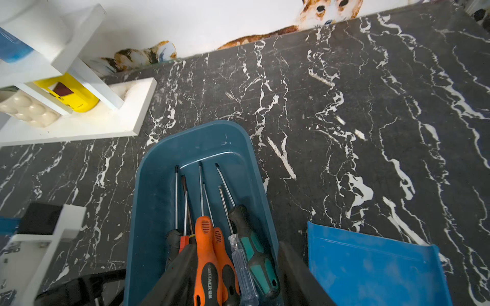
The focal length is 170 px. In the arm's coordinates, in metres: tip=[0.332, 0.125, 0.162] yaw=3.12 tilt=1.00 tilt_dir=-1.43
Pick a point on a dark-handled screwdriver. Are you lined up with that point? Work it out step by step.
Dark-handled screwdriver: at (225, 265)
Where the gripper would land if lowered vertically: (262, 257)
Error right in the image ≈ -0.003 m
Error up in the image ≈ -0.005 m
Image right, in the arm's axes = (cos(yaw), sin(yaw)) = (cos(3.12), sin(3.12)) = (-1.000, 0.022)
Image up, in the arm's axes = (-sin(yaw), cos(yaw)) = (-0.022, -1.000)
Move = error right · image right + error up · image up = -0.003 · (-1.000, 0.022) + (-0.005) · (-0.022, -1.000) = (0.003, 0.005) m
New position = tip + move = (0.332, 0.125) + (0.003, 0.005) = (0.335, 0.130) m
Length of the move = √(0.003² + 0.005²) = 0.006 m
Lined up (within 0.02 m)? 0.006 < 0.02, so yes
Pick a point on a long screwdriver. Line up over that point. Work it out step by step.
Long screwdriver: at (259, 259)
Where the gripper would land if lowered vertically: (262, 257)
Error right in the image ≈ -0.004 m
Error up in the image ≈ -0.002 m
Image right, in the arm's axes = (cos(yaw), sin(yaw)) = (cos(3.12), sin(3.12)) = (-1.000, 0.022)
Image up, in the arm's axes = (-sin(yaw), cos(yaw)) = (-0.022, -1.000)
Move = error right · image right + error up · image up = -0.004 · (-1.000, 0.022) + (-0.002) · (-0.022, -1.000) = (0.004, 0.002) m
New position = tip + move = (0.332, 0.125) + (0.004, 0.002) = (0.336, 0.127) m
Length of the move = √(0.004² + 0.002²) = 0.004 m
Lined up before the move (within 0.02 m)? 0.004 < 0.02, so yes
